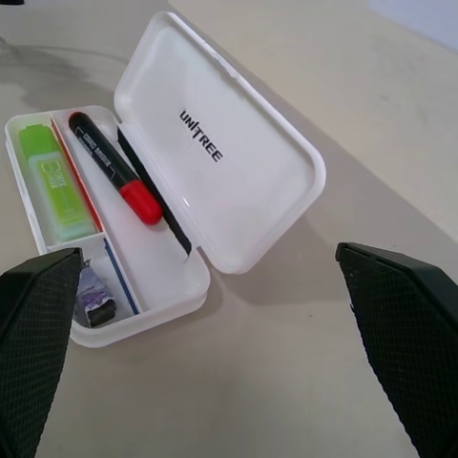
need distance the light-green highlighter at column 54, row 182 to the red marker at column 114, row 167
Answer: around 4.4cm
the red marker at column 114, row 167, width
Answer: around 1.8cm
